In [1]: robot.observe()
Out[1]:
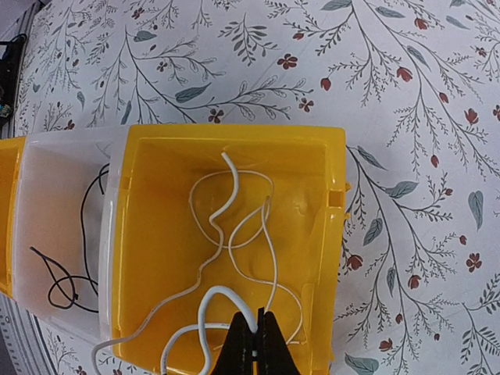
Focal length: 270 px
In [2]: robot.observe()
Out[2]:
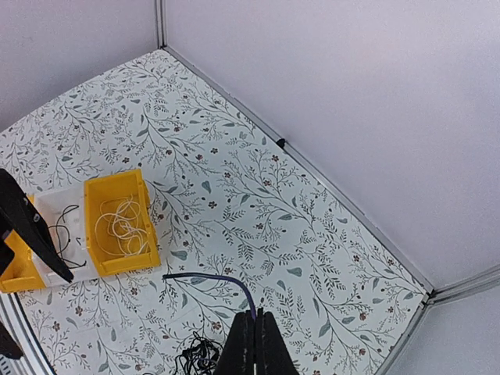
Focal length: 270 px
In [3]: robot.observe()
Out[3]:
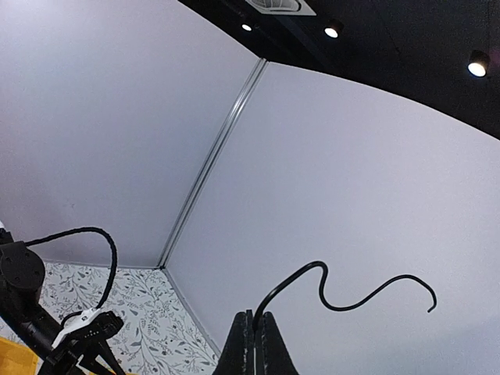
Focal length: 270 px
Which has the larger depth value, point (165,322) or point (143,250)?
Point (143,250).

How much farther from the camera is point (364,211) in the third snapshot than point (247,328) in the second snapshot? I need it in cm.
51.3 cm.

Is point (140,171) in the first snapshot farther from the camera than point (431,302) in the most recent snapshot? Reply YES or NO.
NO.

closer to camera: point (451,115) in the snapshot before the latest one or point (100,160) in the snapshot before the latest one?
Point (451,115) in the snapshot before the latest one.

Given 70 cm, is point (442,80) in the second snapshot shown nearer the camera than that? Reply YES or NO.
YES.

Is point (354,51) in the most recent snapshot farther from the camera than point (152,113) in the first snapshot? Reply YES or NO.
YES.

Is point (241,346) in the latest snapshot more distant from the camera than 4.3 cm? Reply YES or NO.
YES.

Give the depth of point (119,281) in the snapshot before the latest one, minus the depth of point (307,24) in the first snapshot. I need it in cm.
22.1 cm.

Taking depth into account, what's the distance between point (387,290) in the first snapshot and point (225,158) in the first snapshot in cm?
15.4 cm.

